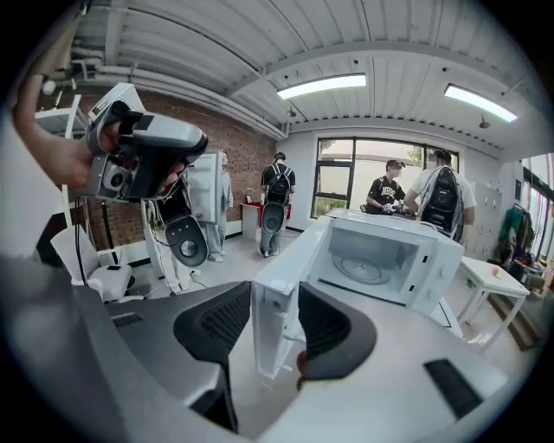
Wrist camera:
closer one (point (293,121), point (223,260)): Point (223,260).
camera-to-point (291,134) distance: 3.3 m.
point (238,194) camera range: 2.8 m.
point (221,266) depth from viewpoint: 1.8 m.
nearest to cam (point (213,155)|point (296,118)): Point (213,155).
